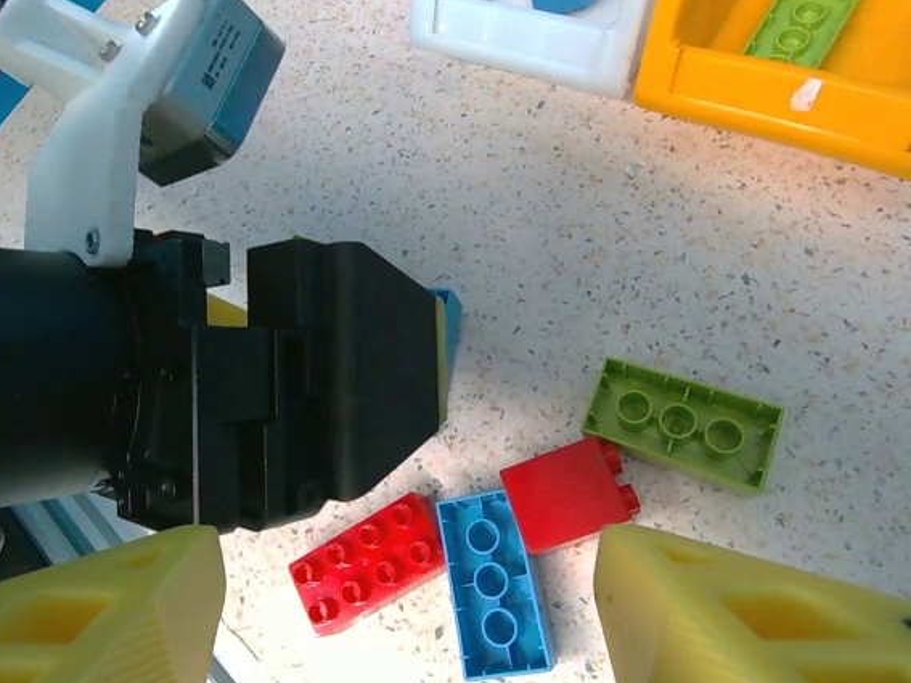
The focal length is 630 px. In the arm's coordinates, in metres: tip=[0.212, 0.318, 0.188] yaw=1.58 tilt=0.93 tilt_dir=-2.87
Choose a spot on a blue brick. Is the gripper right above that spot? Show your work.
Blue brick: pixel (495, 590)
Where the gripper would land: (557, 587)
Gap right in the image ≈ -0.021 m
Gap up in the image ≈ -0.001 m
Image right, in the arm's axes = (cos(yaw), sin(yaw)) = (cos(1.58), sin(1.58)) = (-0.009, 1.000)
Image up, in the arm's axes = (-sin(yaw), cos(yaw)) = (-1.000, -0.009)
Move = gap right · image right + gap up · image up = -0.021 · (-0.009, 1.000) + (-0.001) · (-1.000, -0.009) = (0.001, -0.021) m
Goal = tip + move = (0.212, 0.318) + (0.001, -0.021) = (0.213, 0.297) m
Length of the move = √(0.001² + (-0.021)²) = 0.021 m
Lined up (within 0.02 m)? 0.021 ≥ 0.02, so no
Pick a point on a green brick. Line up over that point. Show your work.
Green brick: pixel (712, 433)
Where the gripper would land: (557, 587)
Gap right in the image ≈ 0.062 m
Gap up in the image ≈ 0.050 m
Image right, in the arm's axes = (cos(yaw), sin(yaw)) = (cos(1.58), sin(1.58)) = (-0.009, 1.000)
Image up, in the arm's axes = (-sin(yaw), cos(yaw)) = (-1.000, -0.009)
Move = gap right · image right + gap up · image up = 0.062 · (-0.009, 1.000) + 0.050 · (-1.000, -0.009) = (-0.051, 0.062) m
Goal = tip + move = (0.212, 0.318) + (-0.051, 0.062) = (0.161, 0.380) m
Length of the move = √((-0.051)² + 0.062²) = 0.080 m
Lined up to begin with (within 0.02 m)? 0.080 ≥ 0.02, so no
